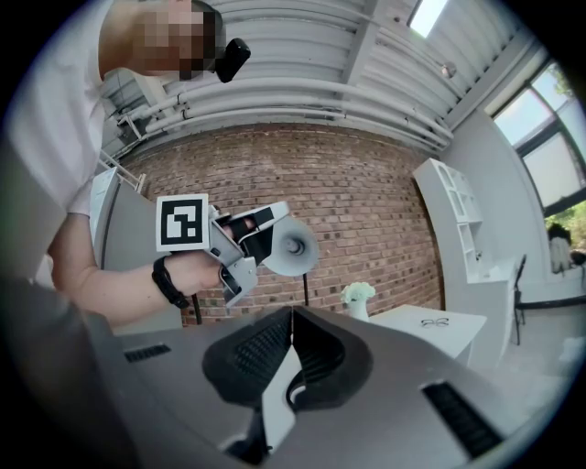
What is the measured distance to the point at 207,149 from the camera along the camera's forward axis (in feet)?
3.357

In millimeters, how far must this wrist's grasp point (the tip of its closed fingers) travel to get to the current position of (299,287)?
766

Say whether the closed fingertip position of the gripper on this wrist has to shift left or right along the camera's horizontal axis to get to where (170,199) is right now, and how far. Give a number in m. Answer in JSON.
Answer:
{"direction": "left", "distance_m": 0.133}

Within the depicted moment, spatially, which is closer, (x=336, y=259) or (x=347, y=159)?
(x=336, y=259)

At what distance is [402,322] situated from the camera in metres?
0.571

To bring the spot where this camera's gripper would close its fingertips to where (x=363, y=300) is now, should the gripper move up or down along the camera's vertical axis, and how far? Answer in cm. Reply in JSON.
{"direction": "down", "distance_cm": 20.3}

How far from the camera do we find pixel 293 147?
1.103m

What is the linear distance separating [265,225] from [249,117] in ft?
5.190

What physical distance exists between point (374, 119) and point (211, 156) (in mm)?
1791

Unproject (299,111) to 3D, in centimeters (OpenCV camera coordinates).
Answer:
(5.8, -115.5, 104.3)

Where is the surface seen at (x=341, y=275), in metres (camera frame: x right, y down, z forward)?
(0.312, 0.269, 0.866)

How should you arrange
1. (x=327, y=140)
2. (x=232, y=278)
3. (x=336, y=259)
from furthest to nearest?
(x=327, y=140), (x=336, y=259), (x=232, y=278)

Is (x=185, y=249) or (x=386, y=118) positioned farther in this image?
(x=386, y=118)

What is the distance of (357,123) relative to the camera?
1.282 meters

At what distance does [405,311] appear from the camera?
27.30 inches

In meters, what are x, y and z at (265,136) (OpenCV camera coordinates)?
(-0.266, -0.917, 1.117)

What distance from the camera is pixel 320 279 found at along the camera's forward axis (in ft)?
2.774

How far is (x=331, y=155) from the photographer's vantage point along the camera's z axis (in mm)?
1129

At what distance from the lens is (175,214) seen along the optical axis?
0.416ft

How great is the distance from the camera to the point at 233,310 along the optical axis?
29.24 inches

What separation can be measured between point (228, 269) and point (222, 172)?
1071 millimetres

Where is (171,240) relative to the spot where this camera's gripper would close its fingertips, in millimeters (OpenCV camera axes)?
(-128, -46, 18)

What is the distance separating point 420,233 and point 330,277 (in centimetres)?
100.8

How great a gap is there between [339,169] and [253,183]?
0.721 meters

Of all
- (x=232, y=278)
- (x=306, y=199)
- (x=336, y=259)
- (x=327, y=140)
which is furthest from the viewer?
(x=327, y=140)

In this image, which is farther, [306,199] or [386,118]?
[386,118]

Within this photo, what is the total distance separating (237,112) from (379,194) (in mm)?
1472
